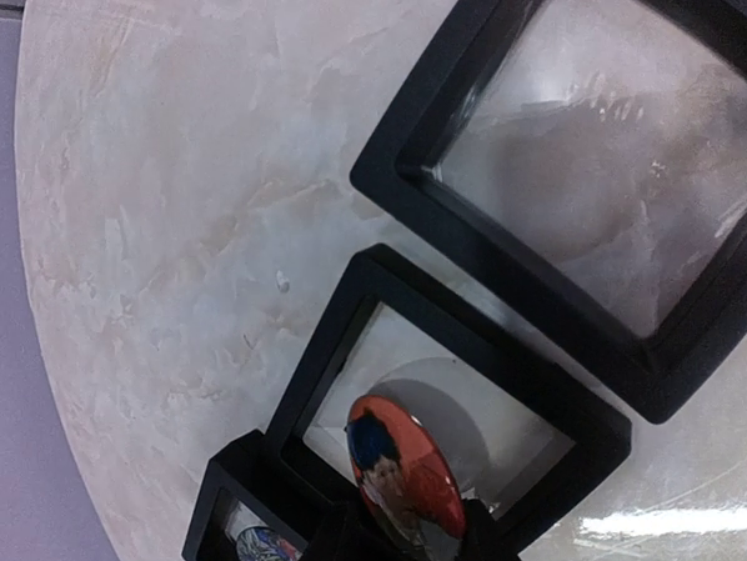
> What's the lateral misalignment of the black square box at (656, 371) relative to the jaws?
1.7 in right
